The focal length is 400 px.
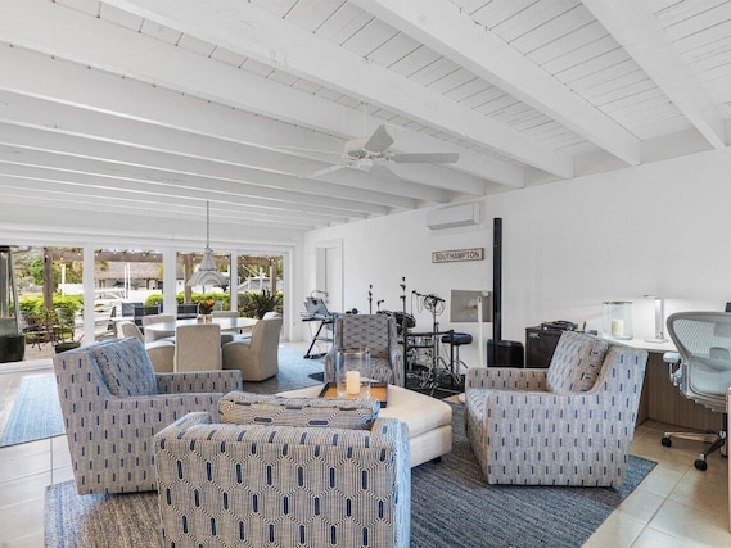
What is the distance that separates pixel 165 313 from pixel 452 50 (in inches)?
263

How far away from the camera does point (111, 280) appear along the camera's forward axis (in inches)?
259

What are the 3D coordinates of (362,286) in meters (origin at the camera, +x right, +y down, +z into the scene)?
(-0.04, 0.22, 6.98)

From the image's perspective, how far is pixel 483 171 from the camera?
410 centimetres

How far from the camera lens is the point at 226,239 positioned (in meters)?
7.52

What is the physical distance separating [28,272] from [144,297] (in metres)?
1.57

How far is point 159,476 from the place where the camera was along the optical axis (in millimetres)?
1294

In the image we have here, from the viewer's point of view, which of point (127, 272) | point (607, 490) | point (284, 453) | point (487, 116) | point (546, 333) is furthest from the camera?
point (127, 272)

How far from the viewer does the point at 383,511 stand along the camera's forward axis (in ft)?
4.01

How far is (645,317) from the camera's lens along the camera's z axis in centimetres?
368

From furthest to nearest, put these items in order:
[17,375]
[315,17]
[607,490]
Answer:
[17,375] > [607,490] > [315,17]

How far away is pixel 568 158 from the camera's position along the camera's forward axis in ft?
13.6

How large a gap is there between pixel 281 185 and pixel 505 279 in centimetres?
283

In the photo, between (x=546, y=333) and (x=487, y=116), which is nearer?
(x=487, y=116)

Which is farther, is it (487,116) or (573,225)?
(573,225)

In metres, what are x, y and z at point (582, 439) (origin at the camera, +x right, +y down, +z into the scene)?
(1.30, 0.99, 2.41)

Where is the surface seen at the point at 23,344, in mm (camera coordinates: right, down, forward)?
(-5043, 1043, 6006)

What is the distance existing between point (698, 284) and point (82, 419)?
4627 millimetres

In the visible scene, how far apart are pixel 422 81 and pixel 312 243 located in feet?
19.3

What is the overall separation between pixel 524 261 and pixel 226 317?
4545mm

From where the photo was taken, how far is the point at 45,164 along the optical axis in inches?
144

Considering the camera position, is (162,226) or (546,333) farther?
(162,226)

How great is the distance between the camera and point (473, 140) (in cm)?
309
